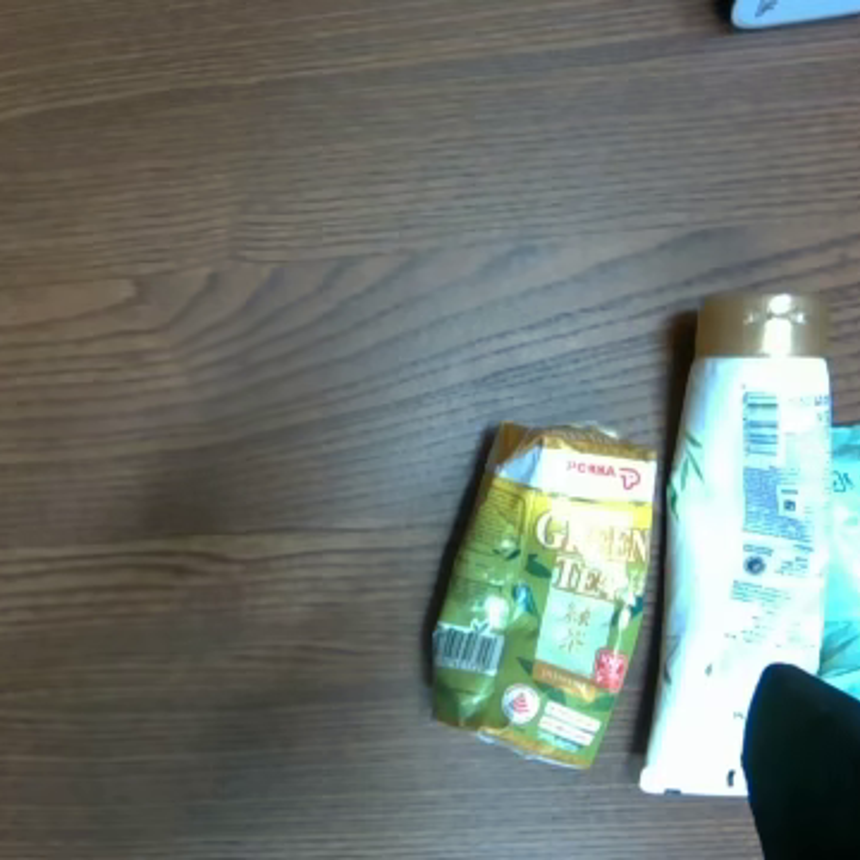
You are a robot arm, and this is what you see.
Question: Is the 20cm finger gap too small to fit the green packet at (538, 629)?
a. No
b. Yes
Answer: a. No

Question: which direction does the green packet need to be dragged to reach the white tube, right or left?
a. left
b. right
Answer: b. right

